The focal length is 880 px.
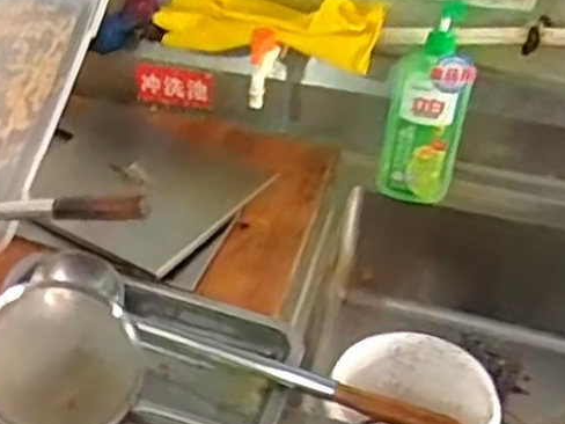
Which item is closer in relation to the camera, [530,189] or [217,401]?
[217,401]

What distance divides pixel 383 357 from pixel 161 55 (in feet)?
1.616

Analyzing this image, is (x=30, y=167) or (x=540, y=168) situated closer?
(x=30, y=167)

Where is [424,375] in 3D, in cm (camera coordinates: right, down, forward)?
(16.6, 19.6, 107.0)

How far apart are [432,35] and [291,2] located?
0.637ft

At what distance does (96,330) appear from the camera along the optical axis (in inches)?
35.19

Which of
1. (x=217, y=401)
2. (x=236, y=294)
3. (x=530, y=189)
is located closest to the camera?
(x=217, y=401)

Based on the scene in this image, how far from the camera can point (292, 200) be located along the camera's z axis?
1.119 metres

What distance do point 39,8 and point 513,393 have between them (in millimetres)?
793

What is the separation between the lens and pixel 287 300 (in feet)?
3.477

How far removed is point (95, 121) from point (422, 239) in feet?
1.525

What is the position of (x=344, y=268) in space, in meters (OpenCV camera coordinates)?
(0.084, 0.080, 1.257)

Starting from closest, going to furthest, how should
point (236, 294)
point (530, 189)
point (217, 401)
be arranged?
point (217, 401) < point (236, 294) < point (530, 189)

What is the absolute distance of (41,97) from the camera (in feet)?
3.560

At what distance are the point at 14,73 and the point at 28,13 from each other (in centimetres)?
8.5

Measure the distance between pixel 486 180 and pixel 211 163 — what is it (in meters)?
0.359

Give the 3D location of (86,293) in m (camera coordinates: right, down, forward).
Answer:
(-0.211, 0.087, 0.926)

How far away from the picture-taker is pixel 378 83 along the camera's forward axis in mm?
1141

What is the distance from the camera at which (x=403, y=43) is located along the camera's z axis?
3.551 ft

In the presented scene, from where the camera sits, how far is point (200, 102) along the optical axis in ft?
4.158

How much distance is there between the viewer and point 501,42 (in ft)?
3.417

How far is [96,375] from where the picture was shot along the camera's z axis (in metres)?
0.882
